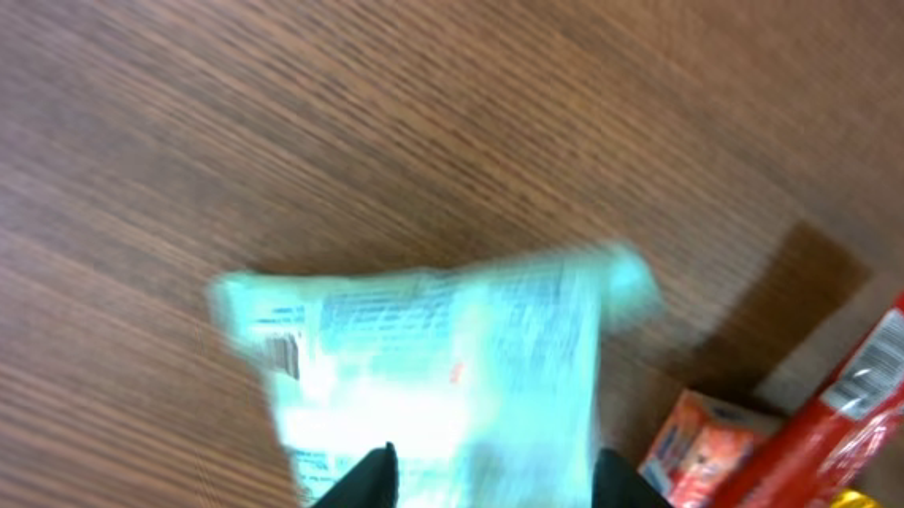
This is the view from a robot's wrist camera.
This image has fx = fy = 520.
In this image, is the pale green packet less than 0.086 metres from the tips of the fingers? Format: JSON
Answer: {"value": true}
